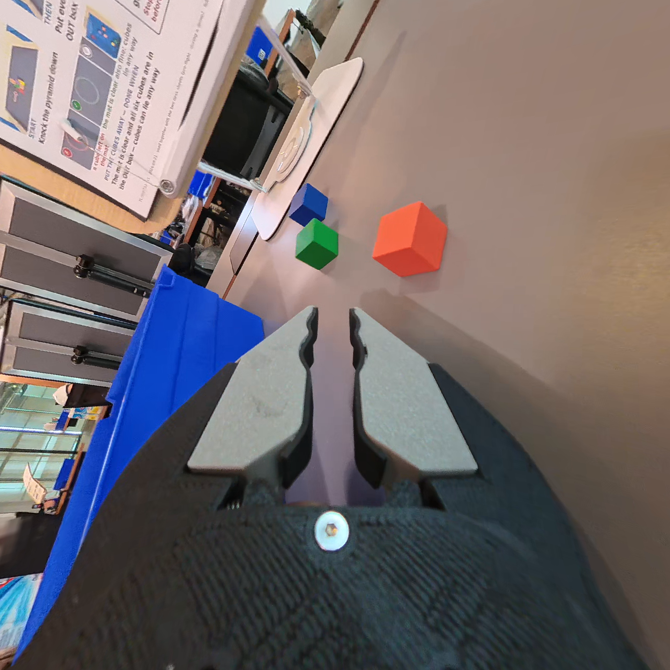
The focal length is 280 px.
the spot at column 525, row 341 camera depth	11 cm
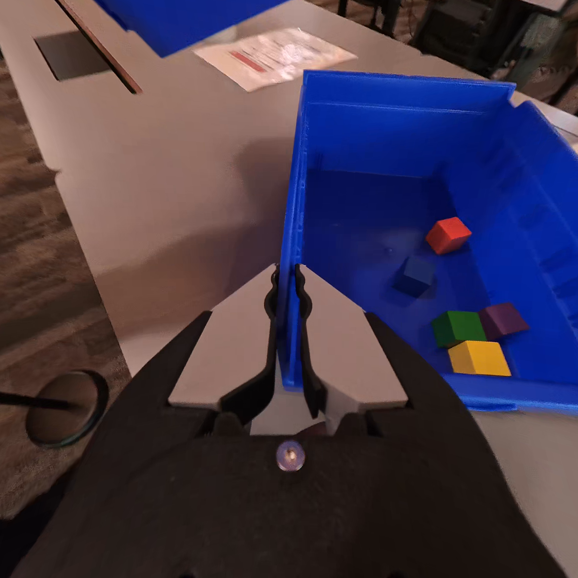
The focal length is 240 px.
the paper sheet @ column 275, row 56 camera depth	51 cm
